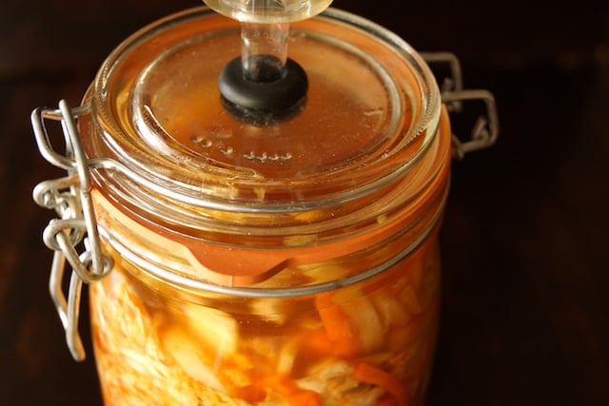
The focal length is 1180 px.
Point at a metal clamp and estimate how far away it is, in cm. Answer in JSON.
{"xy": [69, 220], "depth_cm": 33.5}
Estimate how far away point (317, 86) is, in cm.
36.6
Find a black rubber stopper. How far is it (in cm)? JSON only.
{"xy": [263, 89], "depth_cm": 34.5}
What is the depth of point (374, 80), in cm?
36.9
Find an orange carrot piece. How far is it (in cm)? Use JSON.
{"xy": [337, 327], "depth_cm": 34.0}
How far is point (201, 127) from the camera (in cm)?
34.4
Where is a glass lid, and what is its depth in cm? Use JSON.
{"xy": [278, 153], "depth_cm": 33.6}
